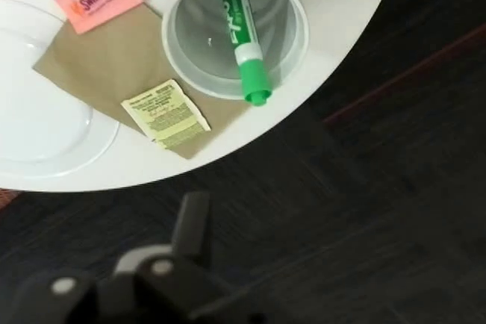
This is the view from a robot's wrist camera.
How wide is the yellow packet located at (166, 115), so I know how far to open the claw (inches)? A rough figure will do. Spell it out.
two inches
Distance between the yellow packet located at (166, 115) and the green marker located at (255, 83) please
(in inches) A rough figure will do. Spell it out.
seven inches
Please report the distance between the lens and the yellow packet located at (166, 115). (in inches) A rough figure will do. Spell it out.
nineteen inches
